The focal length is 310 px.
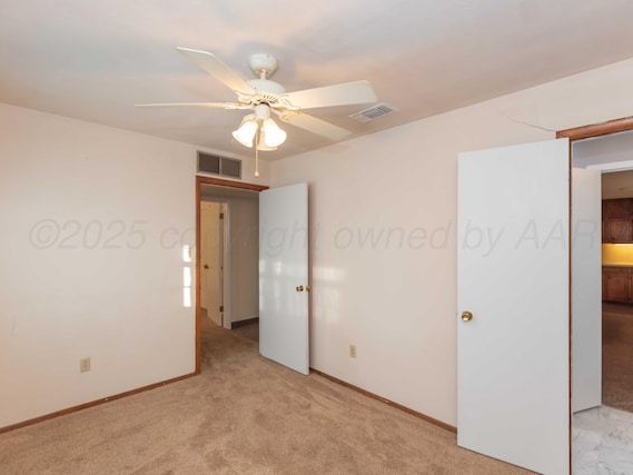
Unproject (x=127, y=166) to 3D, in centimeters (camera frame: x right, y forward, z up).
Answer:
(-178, 287, 67)

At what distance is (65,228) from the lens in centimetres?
256

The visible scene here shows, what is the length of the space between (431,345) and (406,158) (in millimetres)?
1580

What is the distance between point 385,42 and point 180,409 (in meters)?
3.07

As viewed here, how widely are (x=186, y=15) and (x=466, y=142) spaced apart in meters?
2.01

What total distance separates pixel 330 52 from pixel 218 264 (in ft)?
14.4

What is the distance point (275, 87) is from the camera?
4.72 feet

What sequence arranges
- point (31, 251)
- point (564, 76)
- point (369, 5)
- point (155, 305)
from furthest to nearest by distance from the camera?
point (155, 305), point (31, 251), point (564, 76), point (369, 5)

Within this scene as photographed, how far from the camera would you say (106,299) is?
2.76 meters

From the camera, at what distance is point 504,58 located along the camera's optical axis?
5.68 ft

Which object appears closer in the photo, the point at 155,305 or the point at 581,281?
the point at 581,281

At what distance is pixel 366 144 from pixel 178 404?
2.93 metres

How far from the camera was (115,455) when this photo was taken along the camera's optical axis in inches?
80.5

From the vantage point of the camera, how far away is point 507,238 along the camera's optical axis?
2.04 metres

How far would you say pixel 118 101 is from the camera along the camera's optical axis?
7.32ft

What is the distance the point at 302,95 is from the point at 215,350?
362 cm

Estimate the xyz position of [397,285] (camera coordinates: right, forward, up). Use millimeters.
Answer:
(717, 2732, -423)

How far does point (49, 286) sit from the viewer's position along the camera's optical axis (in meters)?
2.49

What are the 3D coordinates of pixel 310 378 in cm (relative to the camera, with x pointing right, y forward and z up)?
(-6, 325, -149)

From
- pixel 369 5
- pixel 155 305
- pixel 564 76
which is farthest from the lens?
pixel 155 305

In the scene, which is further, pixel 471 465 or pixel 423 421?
pixel 423 421

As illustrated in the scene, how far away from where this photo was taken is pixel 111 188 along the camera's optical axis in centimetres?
279
